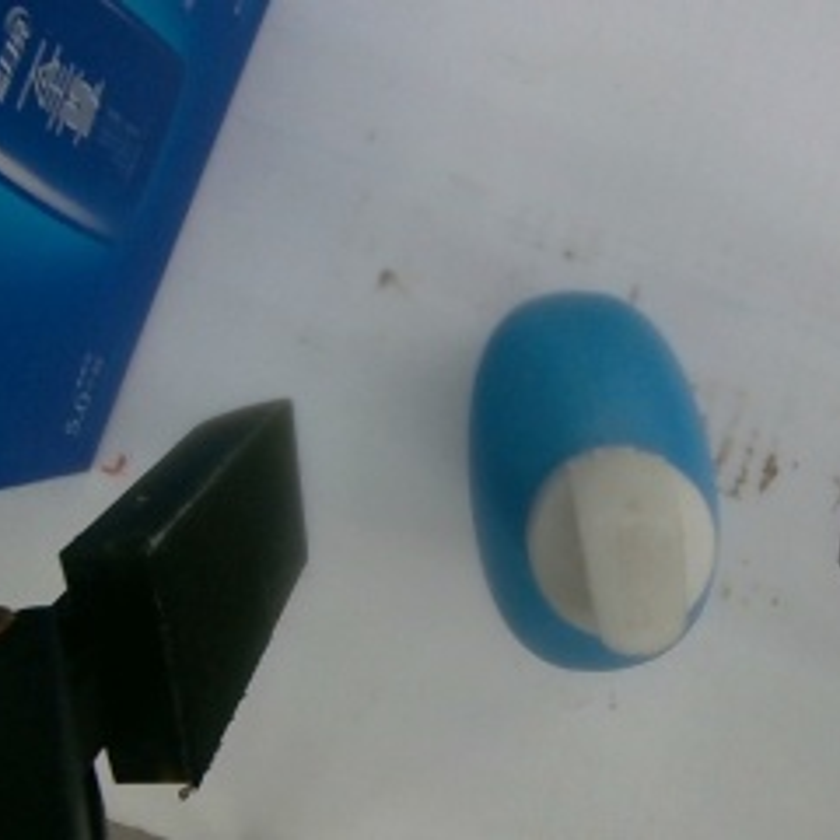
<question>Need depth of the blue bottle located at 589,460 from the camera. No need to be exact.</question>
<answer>0.14m or so.</answer>
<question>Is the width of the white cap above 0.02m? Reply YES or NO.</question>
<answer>YES</answer>
